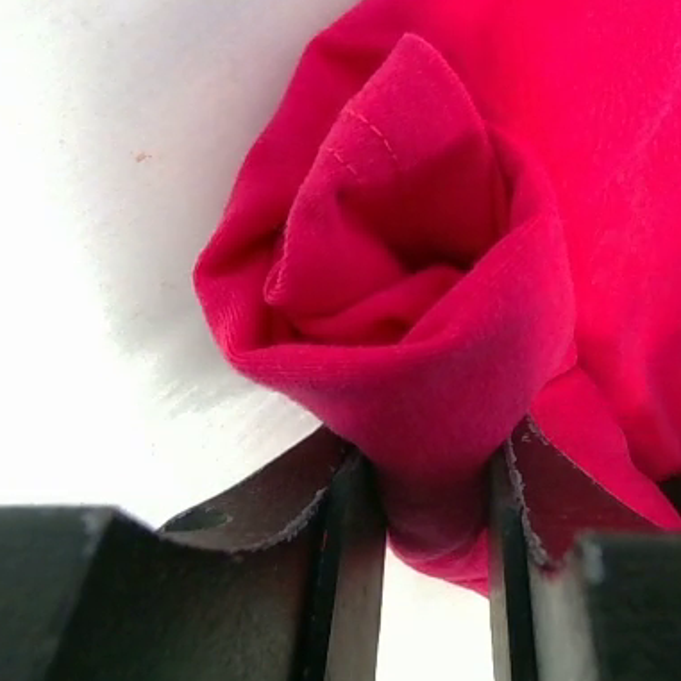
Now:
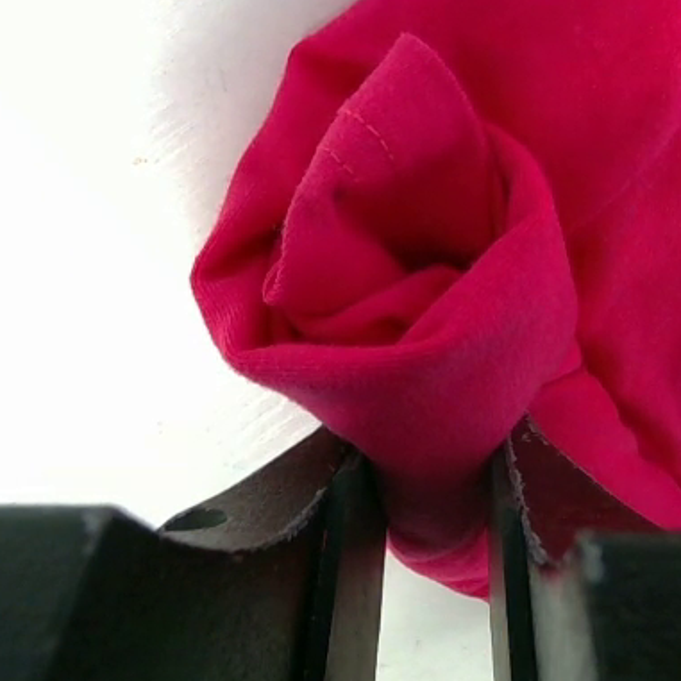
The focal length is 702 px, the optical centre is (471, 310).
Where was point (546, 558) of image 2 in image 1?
on the gripper
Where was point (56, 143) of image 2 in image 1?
[52, 140]
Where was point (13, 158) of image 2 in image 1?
[4, 157]
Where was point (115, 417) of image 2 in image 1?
[104, 442]
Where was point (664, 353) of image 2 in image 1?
[646, 334]
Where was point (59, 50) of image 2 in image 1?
[61, 38]
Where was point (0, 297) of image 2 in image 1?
out of view
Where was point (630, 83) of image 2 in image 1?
[627, 70]
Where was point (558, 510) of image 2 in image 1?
on the gripper
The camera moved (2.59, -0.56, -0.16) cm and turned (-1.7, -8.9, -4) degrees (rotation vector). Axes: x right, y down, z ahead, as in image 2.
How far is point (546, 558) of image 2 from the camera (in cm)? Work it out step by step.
Match in image 1: it moves with the camera, so can't triangulate
Depth ≈ 4.0 cm
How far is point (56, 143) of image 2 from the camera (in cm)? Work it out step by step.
Match in image 1: (52, 140)
Lens distortion: small
Without the rotation = (52, 140) rotated by (1.7, 8.9, 4) degrees = (198, 108)
Disparity in x = 198 - 56 = 142 px
Pixels from centre = 198 - 471 = -273 px
Depth = (focal length × move right - pixels from centre × move ahead) / disparity = (702 × 2.59 - (-273) × (-0.16)) / 142 = (1818.18 - 43.68) / 142 = 1774.5 / 142 = 12.5 cm
